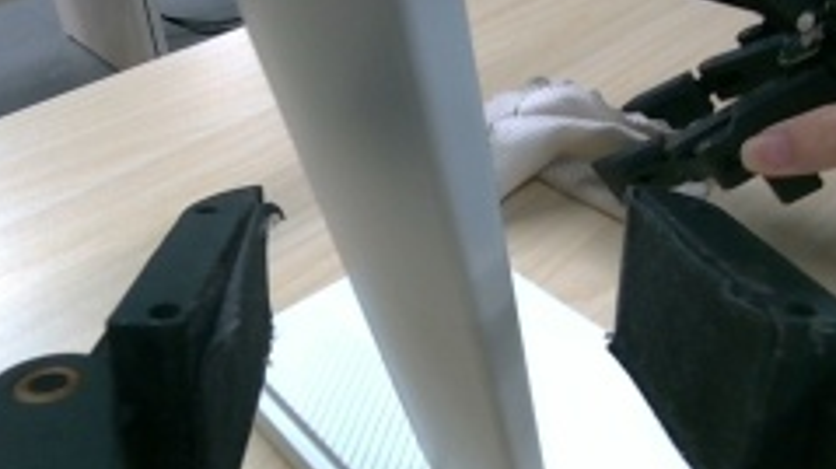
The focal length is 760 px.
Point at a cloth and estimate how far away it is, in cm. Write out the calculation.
Position in the image: (557, 127)
Endpoints: (562, 190), (580, 87)
Apparent size = √((580 − 562)² + (190 − 87)²) = 105 px
Physical size ≈ 5.3 cm
Depth = focal length × physical size ÷ apparent size = 760 × 5.3 ÷ 105 = 38.4 cm
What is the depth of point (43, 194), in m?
0.412
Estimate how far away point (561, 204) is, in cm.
38.0
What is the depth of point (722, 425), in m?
0.078
